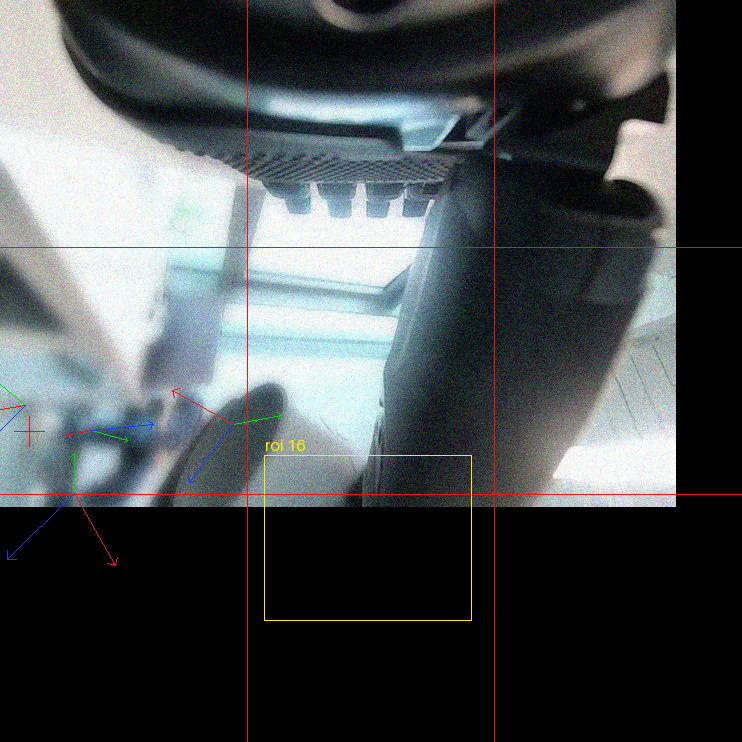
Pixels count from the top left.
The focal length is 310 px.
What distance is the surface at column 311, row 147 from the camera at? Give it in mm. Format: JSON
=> {"answer_mm": 59}
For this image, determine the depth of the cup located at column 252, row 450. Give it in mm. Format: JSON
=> {"answer_mm": 117}
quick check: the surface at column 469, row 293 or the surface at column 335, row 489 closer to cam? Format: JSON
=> {"answer": "surface at column 469, row 293"}
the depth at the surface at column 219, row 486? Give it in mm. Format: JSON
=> {"answer_mm": 118}
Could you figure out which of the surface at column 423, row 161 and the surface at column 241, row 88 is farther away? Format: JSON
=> {"answer": "surface at column 423, row 161"}
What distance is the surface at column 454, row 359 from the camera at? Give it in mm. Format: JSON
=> {"answer_mm": 61}
